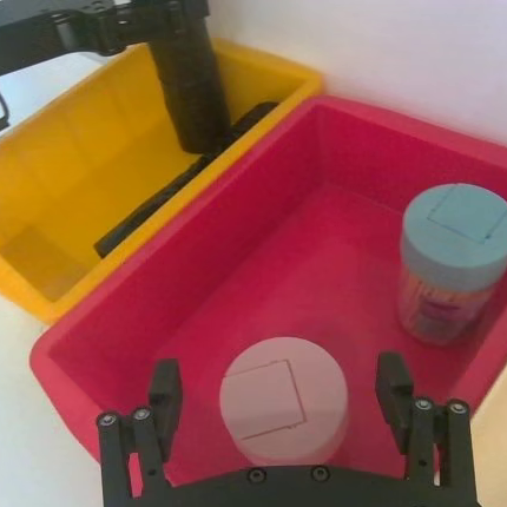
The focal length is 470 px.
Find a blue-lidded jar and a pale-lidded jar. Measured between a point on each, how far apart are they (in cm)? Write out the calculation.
Blue-lidded jar: at (458, 252), depth ≈ 20.3 cm
Pale-lidded jar: at (282, 402), depth ≈ 17.7 cm
Gap in the image plane ≈ 9.8 cm
Depth gap = 20.3 - 17.7 = 2.6 cm
Total distance = sqrt(gap in the image plane^2 + depth gap^2) = sqrt(9.8^2 + 2.6^2) = 10.1 cm
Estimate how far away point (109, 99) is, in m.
0.390
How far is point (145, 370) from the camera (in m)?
0.290
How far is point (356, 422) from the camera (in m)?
0.254
